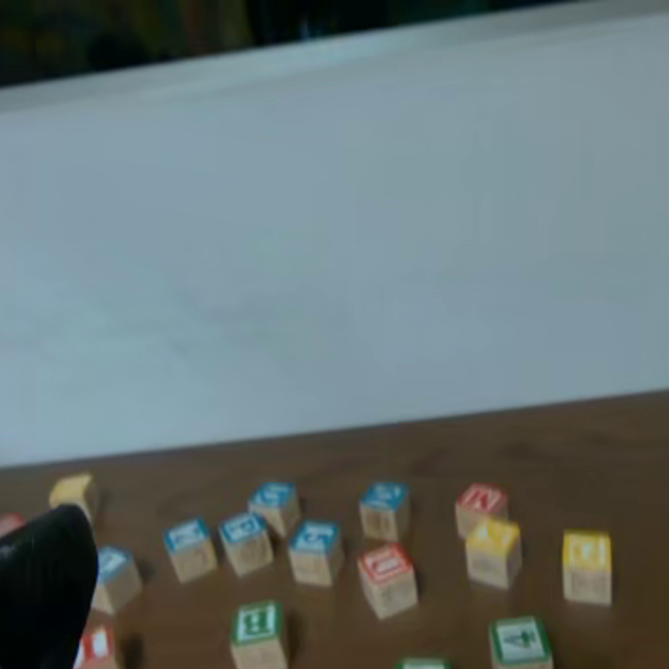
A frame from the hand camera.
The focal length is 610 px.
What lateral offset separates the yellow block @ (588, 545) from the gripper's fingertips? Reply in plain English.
Approximately 12.9 centimetres to the right.

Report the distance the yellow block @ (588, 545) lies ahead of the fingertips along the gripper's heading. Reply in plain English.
Approximately 23.8 centimetres.

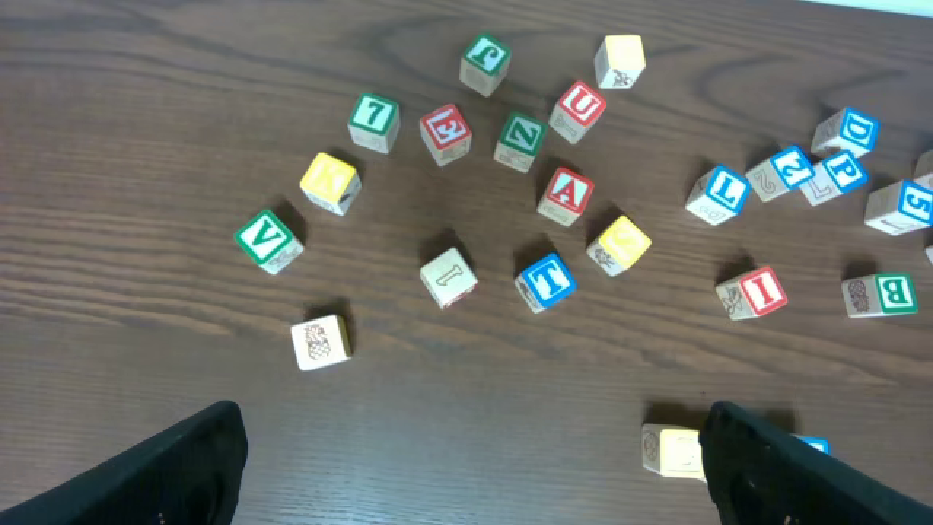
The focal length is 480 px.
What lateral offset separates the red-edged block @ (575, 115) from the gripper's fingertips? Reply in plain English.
Approximately 8.1 centimetres to the right.

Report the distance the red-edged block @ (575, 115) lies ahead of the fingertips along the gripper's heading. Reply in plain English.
Approximately 30.7 centimetres.

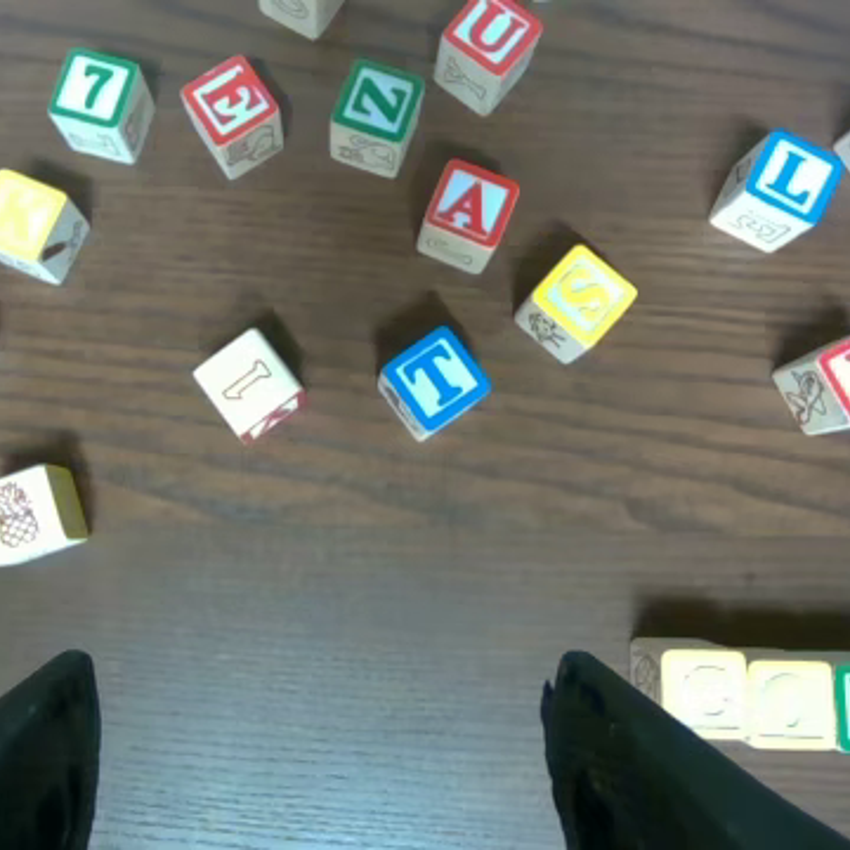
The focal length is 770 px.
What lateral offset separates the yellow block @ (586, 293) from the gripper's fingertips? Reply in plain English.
Approximately 10.2 centimetres to the right.

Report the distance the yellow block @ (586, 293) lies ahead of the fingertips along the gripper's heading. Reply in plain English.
Approximately 21.0 centimetres.

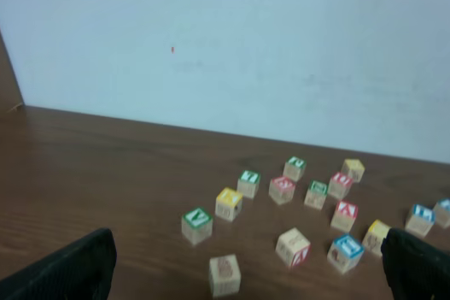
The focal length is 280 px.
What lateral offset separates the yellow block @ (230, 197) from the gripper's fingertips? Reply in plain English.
Approximately 2.3 centimetres to the left.

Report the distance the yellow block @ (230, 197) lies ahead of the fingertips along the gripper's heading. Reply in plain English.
Approximately 26.2 centimetres.

